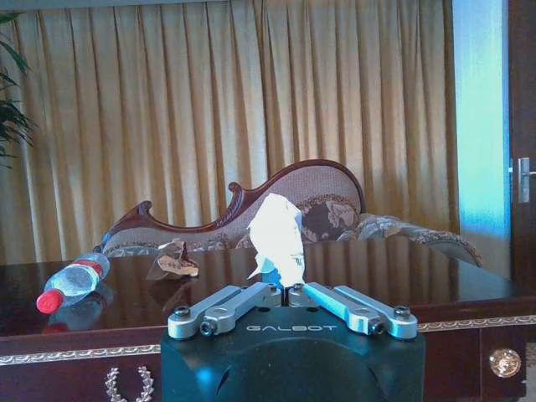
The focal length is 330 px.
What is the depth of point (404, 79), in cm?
262.5
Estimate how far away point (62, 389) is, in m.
0.464
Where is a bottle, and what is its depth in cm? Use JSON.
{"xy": [69, 285], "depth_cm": 53.6}
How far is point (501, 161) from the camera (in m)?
1.826
